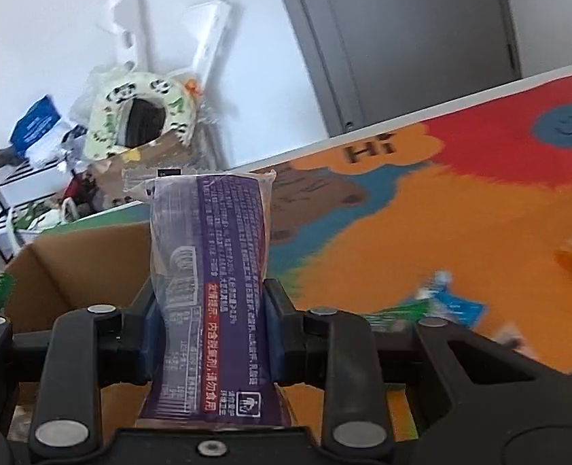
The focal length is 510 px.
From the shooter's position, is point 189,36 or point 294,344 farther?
point 189,36

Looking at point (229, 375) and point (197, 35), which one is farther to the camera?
point (197, 35)

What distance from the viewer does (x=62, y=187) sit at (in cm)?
207.4

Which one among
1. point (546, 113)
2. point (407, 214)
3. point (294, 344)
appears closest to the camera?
point (294, 344)

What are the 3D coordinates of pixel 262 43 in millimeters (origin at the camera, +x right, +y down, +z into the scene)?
(-79, -714, 1836)

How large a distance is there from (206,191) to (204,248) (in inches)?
0.76

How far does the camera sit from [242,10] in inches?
69.52

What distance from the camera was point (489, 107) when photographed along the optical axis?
513 millimetres

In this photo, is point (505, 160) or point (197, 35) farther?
point (197, 35)

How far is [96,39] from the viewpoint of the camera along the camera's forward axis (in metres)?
1.805

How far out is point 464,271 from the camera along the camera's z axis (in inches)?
13.29

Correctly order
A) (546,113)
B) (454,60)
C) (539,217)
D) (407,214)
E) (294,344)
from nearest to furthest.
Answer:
(294,344) → (539,217) → (407,214) → (546,113) → (454,60)

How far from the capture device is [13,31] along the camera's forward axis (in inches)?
69.74

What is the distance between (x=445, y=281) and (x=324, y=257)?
0.123 meters

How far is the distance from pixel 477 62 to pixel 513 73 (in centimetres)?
17.9

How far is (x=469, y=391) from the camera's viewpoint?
0.071 meters

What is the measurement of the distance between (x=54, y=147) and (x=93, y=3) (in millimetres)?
610

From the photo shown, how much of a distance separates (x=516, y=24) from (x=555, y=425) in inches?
81.30

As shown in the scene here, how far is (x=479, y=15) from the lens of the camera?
70.10 inches

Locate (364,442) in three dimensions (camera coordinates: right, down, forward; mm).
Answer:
(11, 27, 61)

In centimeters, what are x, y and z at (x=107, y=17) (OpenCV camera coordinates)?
(-64.0, -78.0, 165.1)

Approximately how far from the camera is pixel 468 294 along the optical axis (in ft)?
1.044

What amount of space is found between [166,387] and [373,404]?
0.169ft
